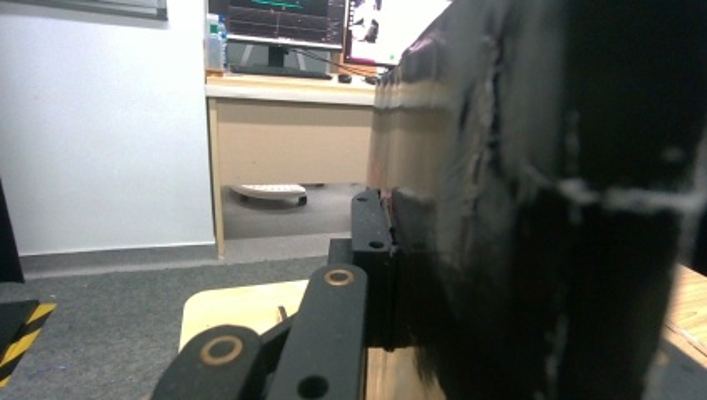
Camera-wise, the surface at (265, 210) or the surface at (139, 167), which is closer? surface at (139, 167)
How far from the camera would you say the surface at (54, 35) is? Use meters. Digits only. 1.08
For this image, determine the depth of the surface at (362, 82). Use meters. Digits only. 1.63
